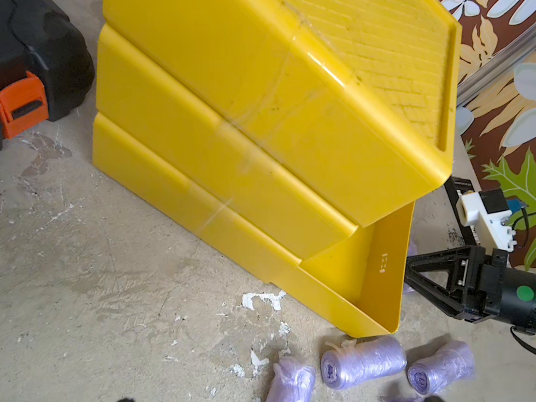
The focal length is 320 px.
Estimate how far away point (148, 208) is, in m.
0.318
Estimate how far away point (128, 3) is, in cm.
16.8
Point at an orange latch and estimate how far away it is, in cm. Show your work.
Pixel: (21, 104)
Opposite edges: (12, 83), (31, 127)
Size in the image = √((31 − 12)² + (127 − 83)²) = 48 px
Real size ≈ 3.7 cm
Distance = focal length × real size ÷ size in the image = 320 × 3.7 ÷ 48 = 24.7 cm
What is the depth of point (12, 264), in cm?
25.0
